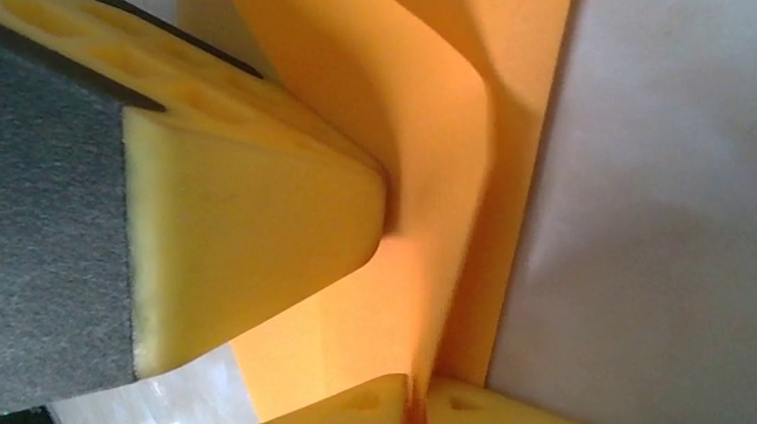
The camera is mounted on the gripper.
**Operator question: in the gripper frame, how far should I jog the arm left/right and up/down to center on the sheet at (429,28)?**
Right by 0.1cm, up by 6.1cm.

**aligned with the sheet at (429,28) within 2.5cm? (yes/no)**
No.

